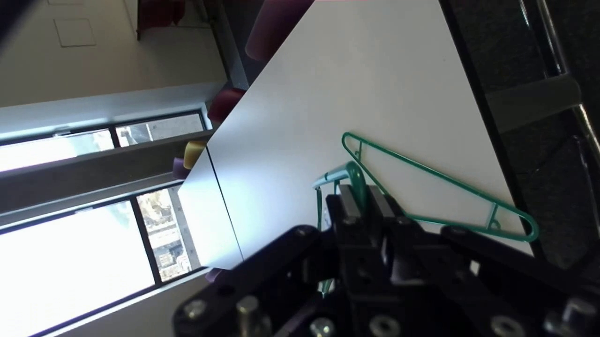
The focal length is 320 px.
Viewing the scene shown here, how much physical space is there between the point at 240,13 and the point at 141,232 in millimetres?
2372

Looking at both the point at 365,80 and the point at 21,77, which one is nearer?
the point at 365,80

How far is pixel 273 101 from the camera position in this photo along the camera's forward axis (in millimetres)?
1003

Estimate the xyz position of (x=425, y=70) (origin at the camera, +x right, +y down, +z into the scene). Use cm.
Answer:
(21.8, -16.3, 53.6)

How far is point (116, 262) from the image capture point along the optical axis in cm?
322.5

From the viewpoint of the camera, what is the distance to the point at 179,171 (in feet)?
8.779

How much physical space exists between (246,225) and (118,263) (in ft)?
7.818

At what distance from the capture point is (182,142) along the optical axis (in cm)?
336.9

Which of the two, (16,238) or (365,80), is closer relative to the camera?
(365,80)

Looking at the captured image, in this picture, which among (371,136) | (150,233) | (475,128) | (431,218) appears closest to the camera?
(475,128)

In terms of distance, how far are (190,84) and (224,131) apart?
186.4cm

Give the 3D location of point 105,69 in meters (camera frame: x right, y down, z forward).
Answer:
(-1.618, -0.844, 2.743)

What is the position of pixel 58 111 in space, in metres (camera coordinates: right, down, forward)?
(-2.005, -0.484, 2.725)

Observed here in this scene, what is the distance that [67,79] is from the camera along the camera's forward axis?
8.497ft

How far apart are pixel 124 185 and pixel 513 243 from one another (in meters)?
3.241

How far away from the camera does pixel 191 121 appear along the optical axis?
12.648 ft

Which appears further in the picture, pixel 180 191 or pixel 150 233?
pixel 150 233

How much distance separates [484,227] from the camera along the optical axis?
515 millimetres

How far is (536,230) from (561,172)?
2.543 feet

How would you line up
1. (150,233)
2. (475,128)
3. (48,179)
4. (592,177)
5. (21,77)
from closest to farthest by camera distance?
(475,128)
(592,177)
(21,77)
(48,179)
(150,233)

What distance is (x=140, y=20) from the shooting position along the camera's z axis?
2.543 metres

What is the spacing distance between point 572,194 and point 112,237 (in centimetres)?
355.4

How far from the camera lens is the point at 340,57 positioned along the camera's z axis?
27.59 inches
